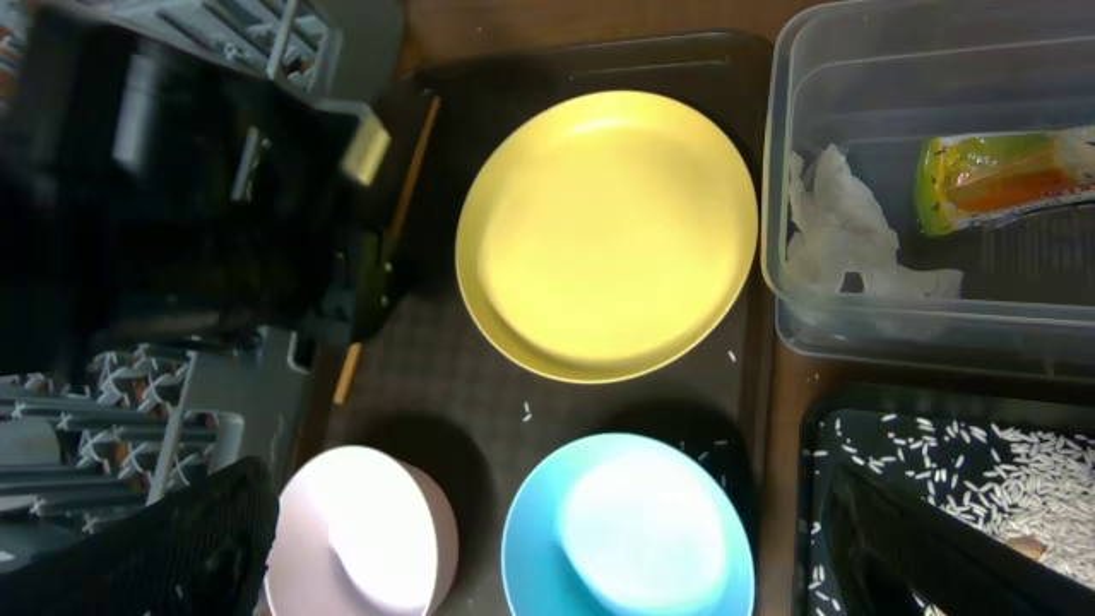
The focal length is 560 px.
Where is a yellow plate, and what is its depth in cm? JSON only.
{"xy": [606, 236], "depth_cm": 34.9}
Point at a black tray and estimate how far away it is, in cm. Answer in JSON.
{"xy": [442, 394], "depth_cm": 36.4}
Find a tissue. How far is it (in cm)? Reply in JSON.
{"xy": [842, 245], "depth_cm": 28.0}
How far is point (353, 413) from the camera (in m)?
0.38
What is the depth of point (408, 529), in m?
0.34
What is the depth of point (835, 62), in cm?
25.7
